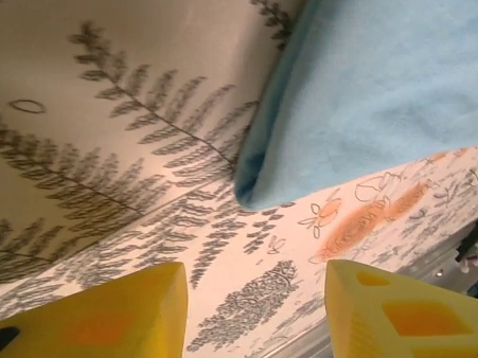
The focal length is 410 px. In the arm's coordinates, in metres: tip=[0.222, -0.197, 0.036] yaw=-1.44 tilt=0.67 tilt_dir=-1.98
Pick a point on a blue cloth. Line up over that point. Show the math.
Blue cloth: pixel (438, 39)
Spot straight below the gripper: (203, 204)
Offset right in the image ≈ 0.067 m
Offset up in the image ≈ 0.032 m
Image right, in the arm's axes = (cos(yaw), sin(yaw)) = (cos(-1.44), sin(-1.44)) = (0.130, -0.991)
Image up, in the arm's axes = (-sin(yaw), cos(yaw)) = (0.991, 0.130)
Move = offset right × image right + offset up × image up = 0.067 × (0.130, -0.991) + 0.032 × (0.991, 0.130) = (0.040, -0.062) m
New position = tip + move = (0.222, -0.197) + (0.040, -0.062) = (0.262, -0.259) m
Distance to move = √(0.040² + (-0.062)²) = 0.074 m
Already lined up (within 0.02 m)? 0.074 ≥ 0.02, so no
